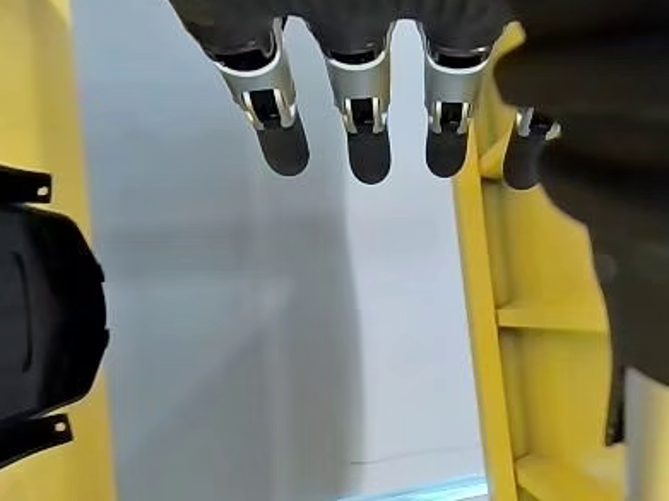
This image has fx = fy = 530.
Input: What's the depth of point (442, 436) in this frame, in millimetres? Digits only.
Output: 716
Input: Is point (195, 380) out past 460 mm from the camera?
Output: yes
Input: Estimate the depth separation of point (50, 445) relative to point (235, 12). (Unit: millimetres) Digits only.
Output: 172
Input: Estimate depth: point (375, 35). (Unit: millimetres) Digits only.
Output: 131
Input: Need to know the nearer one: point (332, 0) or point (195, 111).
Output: point (332, 0)
